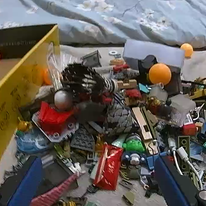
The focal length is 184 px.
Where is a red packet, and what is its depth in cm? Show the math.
Position in the image: (108, 170)
Edge pixels: (97, 164), (119, 170)
Size in the image = sqrt((119 - 97)^2 + (170 - 164)^2) = 23 px
Physical size ≈ 2.7 cm
Depth = focal length * physical size / size in the image = 184 * 2.7 / 23 = 21.6 cm
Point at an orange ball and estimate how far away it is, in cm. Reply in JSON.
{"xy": [159, 74], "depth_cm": 29.1}
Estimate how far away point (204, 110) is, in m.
0.27
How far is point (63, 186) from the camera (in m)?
0.17
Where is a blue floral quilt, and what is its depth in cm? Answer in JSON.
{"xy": [123, 7], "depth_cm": 56.5}
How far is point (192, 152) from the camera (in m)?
0.22
